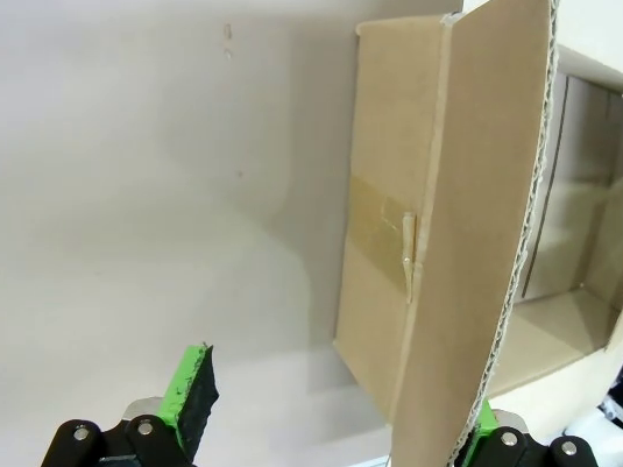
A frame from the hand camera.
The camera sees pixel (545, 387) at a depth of 269 millimeters.
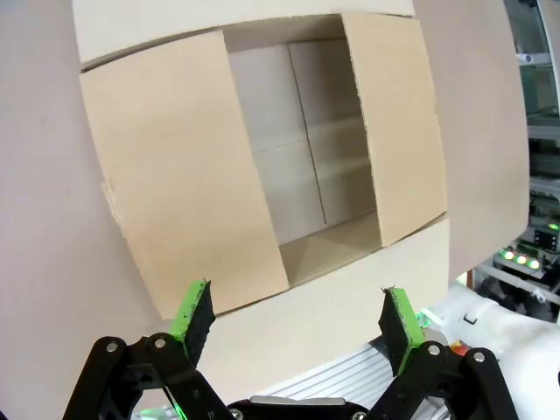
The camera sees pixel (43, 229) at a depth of 270 millimeters.
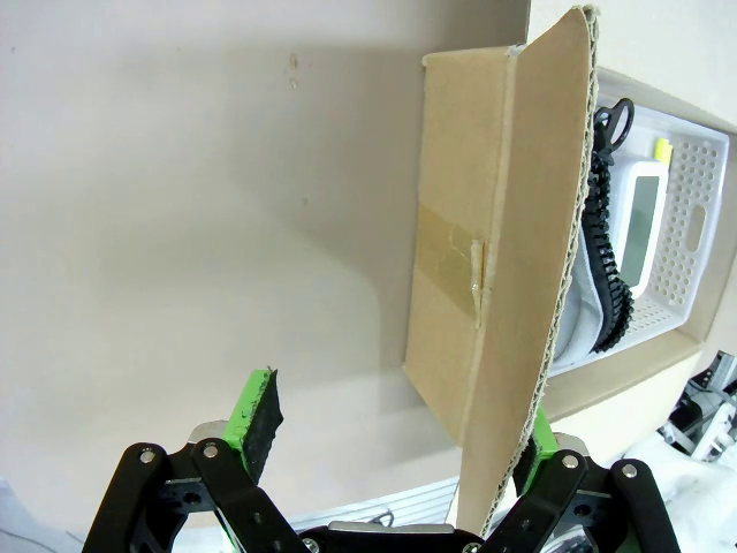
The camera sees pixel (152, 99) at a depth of 181 millimeters.
